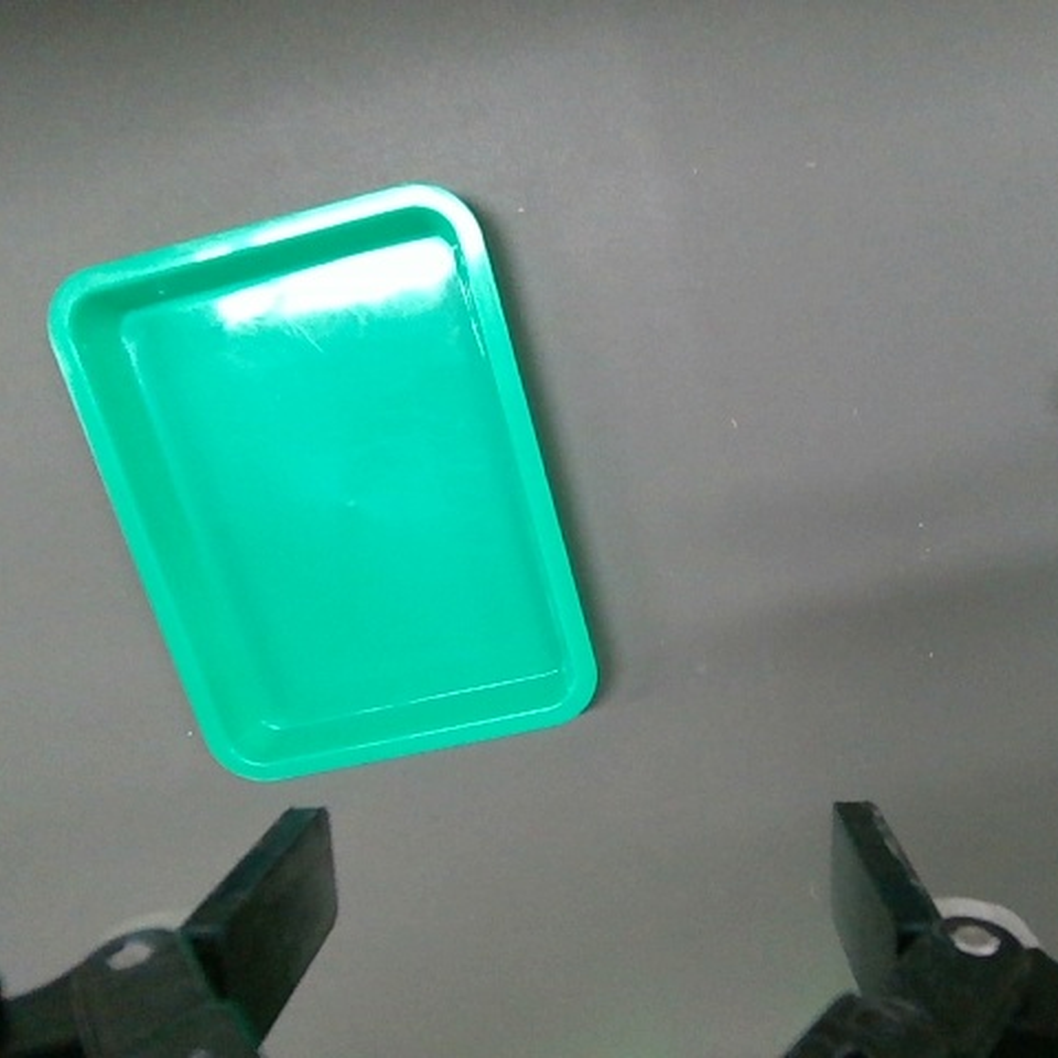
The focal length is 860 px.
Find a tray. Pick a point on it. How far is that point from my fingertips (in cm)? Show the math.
Where the fingertips would meet: pixel (585, 861), depth ≈ 16.4 cm
Tray: pixel (296, 391), depth ≈ 52.6 cm
Ahead = object depth − fingertip depth = 52.6 − 16.4 = 36.2 cm
Right of the fingertips ≈ -20.1 cm
Down from the fingertips ≈ -15.3 cm
Total distance = √(ahead² + right² + down²) = √(36.2² + (-20.1)² + (-15.3)²) = 44.1 cm
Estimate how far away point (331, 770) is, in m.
0.59
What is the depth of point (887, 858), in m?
0.13
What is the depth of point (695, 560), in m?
0.54
